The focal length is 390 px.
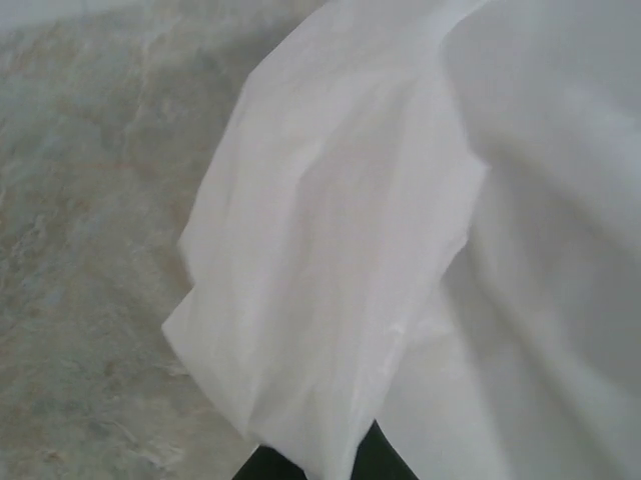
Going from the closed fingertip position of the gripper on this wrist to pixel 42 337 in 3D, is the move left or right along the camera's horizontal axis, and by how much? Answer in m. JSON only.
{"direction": "left", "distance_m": 0.144}

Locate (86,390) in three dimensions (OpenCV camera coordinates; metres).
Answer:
(-0.117, 0.075, 0.195)

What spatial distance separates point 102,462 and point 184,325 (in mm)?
74

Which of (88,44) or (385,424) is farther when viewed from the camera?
(88,44)

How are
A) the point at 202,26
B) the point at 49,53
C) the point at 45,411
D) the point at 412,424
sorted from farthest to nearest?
the point at 202,26
the point at 49,53
the point at 412,424
the point at 45,411

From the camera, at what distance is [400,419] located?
0.218 metres

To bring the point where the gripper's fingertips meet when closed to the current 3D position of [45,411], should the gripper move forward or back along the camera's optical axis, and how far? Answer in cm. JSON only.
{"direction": "forward", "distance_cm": 9.1}

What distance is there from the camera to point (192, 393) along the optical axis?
0.677ft

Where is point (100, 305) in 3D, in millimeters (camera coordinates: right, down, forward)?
(-121, 35, 215)

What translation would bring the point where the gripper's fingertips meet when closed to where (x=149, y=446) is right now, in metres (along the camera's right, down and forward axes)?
(-0.084, 0.067, 0.095)

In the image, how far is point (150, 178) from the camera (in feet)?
0.860

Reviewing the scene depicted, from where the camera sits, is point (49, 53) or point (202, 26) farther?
point (202, 26)

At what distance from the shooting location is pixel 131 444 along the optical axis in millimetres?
189

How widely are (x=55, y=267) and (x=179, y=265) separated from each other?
0.067 metres

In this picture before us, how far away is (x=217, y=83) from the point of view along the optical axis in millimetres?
322

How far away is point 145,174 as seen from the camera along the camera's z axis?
0.263 m

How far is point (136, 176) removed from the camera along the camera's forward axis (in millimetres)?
260

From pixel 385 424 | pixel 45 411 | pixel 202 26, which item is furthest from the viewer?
pixel 202 26

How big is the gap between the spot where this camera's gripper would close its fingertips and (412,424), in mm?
148

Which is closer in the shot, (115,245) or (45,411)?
(45,411)

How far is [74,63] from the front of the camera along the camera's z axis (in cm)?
29.4

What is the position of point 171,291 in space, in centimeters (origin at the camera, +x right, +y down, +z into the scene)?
(-8.6, 2.9, 22.9)

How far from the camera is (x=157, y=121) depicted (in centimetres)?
28.7

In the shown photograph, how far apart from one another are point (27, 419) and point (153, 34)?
0.985 ft

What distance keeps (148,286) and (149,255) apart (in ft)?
0.066

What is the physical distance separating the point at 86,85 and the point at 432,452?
336 mm

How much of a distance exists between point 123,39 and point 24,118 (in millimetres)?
109
